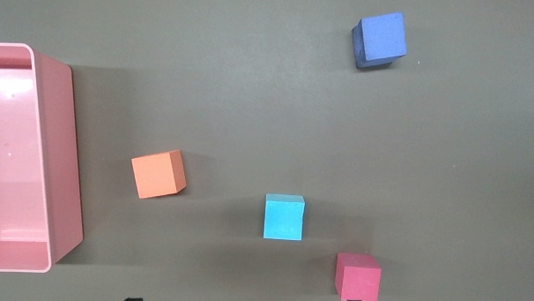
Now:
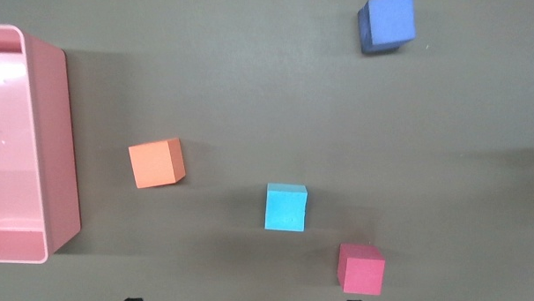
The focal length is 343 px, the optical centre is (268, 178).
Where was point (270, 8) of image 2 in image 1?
[268, 26]
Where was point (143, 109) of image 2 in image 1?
[145, 122]
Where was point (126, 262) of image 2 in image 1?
[127, 272]
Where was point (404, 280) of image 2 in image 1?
[401, 288]
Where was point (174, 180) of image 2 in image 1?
[175, 191]
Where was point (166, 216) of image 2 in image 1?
[167, 226]
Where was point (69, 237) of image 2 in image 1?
[71, 246]
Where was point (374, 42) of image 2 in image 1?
[368, 58]
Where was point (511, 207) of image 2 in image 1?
[503, 216]
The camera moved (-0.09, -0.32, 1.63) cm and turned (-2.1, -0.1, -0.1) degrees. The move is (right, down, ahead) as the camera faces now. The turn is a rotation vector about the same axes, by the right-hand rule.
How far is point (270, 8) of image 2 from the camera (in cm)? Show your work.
Match in image 1: (268, 26)
Lens distortion: small
Corrected for the turn = (268, 26) rotated by (2.1, 0.1, 0.1) degrees = (269, 11)
Shift in y = 11 - 8 = 3 px, too small to triangulate
Depth ~ 51.2 cm
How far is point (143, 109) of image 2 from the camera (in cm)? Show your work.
Match in image 1: (145, 122)
Lens distortion: small
Corrected for the turn = (145, 122) rotated by (2.1, 0.1, 0.1) degrees = (145, 109)
Shift in x = 145 - 143 = 2 px, too small to triangulate
Depth ~ 54.6 cm
